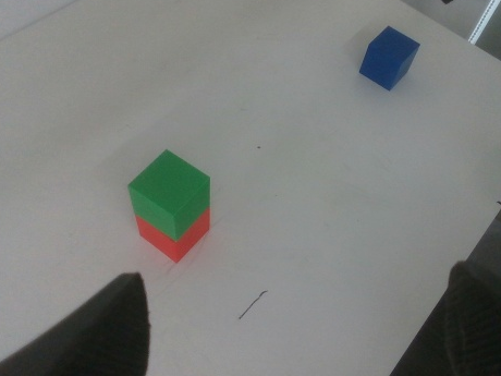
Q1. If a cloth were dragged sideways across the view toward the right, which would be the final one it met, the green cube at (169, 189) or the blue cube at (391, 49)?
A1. the blue cube

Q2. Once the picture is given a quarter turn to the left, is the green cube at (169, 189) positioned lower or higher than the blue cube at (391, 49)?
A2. lower

